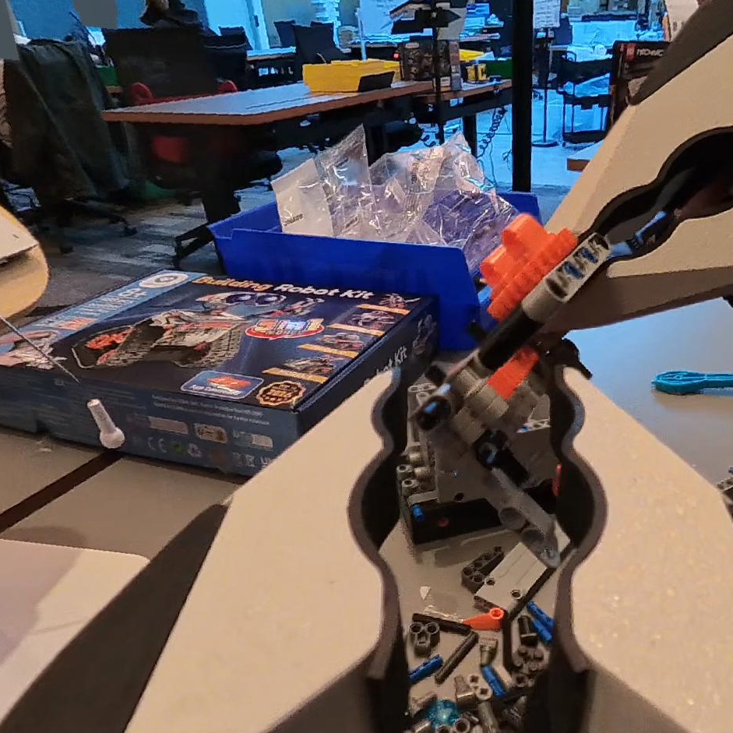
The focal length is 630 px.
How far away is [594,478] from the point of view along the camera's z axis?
0.091 meters

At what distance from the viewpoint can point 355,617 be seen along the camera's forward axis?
0.242ft

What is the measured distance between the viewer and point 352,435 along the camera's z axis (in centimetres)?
11.0

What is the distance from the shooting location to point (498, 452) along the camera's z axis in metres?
0.147

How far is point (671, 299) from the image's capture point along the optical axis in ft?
0.558

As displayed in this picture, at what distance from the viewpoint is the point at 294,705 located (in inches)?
2.52

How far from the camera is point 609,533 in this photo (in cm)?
8.1

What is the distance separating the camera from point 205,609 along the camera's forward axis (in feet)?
0.257
